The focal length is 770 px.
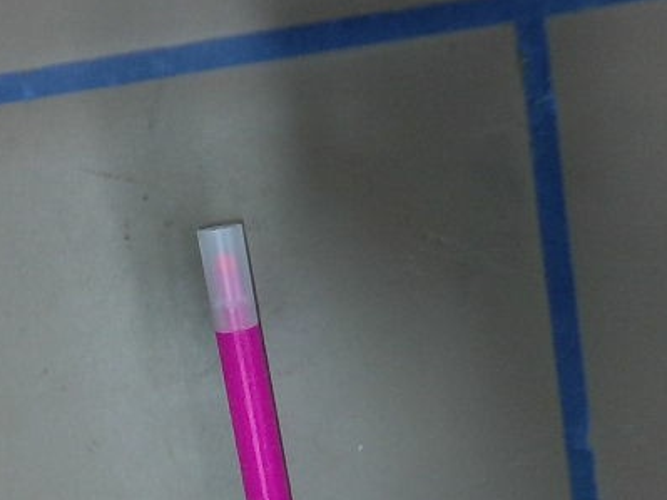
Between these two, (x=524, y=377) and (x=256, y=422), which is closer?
(x=256, y=422)

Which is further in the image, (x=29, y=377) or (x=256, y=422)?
(x=29, y=377)

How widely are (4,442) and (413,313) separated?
151mm

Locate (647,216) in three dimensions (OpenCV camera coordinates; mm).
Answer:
(105, -11, 267)

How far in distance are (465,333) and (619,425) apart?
6.6cm

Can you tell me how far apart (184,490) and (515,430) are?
0.395ft

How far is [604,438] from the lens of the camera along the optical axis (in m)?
0.279

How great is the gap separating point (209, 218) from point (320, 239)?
3.8 centimetres

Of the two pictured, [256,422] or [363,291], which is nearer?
[256,422]

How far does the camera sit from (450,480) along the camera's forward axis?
0.278 metres

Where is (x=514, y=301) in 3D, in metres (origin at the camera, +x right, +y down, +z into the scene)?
(0.062, 0.018, 0.269)

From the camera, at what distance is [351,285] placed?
26.4cm

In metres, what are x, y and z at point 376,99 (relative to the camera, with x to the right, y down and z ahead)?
(0.014, -0.049, 0.255)

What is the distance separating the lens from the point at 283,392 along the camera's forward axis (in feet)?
0.882

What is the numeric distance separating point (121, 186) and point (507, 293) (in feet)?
0.444

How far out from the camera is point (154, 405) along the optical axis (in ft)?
0.874

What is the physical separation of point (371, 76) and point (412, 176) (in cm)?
3.5

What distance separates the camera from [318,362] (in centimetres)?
26.8

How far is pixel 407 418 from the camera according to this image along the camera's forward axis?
27.3cm

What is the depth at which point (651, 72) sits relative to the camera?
25.9cm

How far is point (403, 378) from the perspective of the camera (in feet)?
0.888
